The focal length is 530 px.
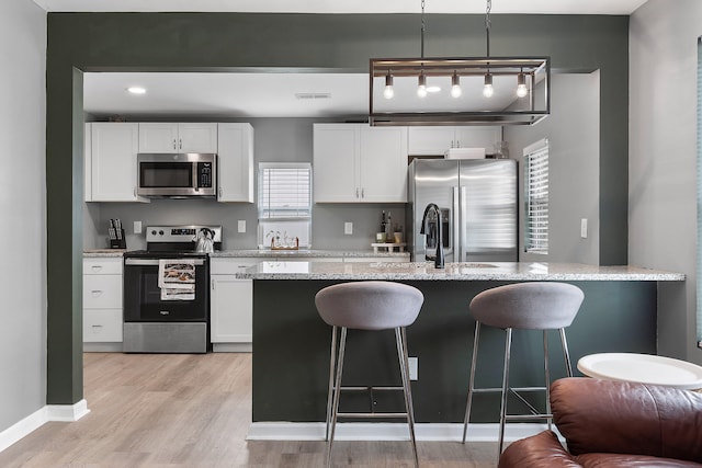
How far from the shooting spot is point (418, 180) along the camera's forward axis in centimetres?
464

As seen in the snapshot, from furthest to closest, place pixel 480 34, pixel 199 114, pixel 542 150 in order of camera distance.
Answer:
pixel 199 114 → pixel 542 150 → pixel 480 34

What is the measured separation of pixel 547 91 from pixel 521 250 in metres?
2.40

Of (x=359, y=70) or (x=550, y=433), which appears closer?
(x=550, y=433)

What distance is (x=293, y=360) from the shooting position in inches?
111

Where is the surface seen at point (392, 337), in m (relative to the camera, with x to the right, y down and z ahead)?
(0.22, 0.55, 2.81)

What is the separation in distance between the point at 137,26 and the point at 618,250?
10.1ft

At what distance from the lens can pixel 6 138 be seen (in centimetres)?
268

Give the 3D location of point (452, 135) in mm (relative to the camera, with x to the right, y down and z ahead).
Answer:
(993, -966, 5156)

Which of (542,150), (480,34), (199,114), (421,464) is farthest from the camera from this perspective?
(199,114)

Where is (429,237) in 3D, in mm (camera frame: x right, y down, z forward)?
(592, 25, 3975)

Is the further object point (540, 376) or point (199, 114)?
point (199, 114)

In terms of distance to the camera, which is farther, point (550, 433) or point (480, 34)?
point (480, 34)

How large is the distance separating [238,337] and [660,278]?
344cm

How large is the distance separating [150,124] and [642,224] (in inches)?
168

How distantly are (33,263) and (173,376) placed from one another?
4.79ft

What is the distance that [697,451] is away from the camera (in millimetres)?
1518

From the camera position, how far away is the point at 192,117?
534 centimetres

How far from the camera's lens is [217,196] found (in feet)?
16.8

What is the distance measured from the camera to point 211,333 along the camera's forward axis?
4.79 metres

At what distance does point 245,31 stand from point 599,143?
2159 mm

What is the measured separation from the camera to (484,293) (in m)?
2.38

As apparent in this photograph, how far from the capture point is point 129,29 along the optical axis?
305 centimetres
